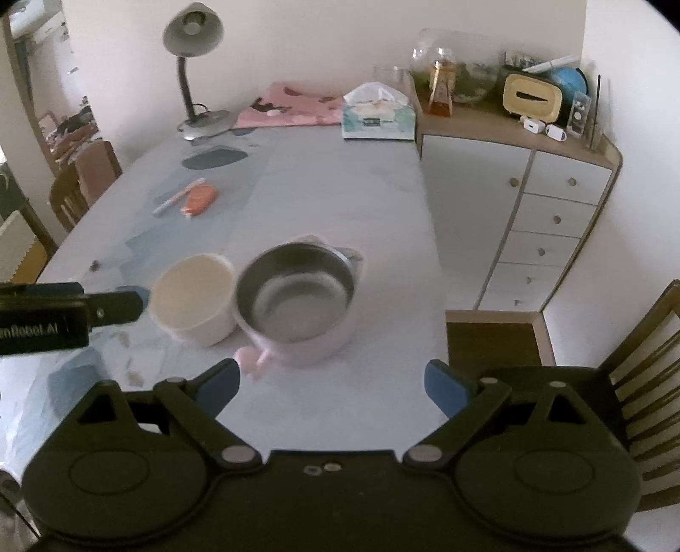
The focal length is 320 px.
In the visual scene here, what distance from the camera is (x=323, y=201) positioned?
510 millimetres

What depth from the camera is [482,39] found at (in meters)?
0.64

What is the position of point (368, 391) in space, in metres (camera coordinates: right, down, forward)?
(0.035, 0.103, 0.306)

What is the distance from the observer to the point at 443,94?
2.082 feet

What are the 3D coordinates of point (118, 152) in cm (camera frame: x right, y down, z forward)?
(-95.0, -60.1, 106.6)

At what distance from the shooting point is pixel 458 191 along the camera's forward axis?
0.74 meters

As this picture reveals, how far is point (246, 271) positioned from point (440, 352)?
0.23 m

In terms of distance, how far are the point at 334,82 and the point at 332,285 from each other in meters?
0.82

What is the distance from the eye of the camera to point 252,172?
59.9 cm

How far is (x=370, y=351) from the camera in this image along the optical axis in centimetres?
33.4

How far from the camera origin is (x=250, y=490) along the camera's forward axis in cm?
4.6

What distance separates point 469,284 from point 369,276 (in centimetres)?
75.3

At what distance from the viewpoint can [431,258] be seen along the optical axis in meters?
0.41

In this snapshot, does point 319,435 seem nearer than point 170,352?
Yes

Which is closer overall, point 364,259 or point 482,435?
point 482,435

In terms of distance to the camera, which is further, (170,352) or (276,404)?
(170,352)

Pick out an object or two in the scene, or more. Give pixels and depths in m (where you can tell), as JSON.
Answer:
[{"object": "white drawer cabinet", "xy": [539, 212], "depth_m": 0.738}, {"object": "wooden chair", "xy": [641, 382]}, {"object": "cream bowl", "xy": [195, 297], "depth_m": 0.373}]

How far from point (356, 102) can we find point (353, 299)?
52.0cm
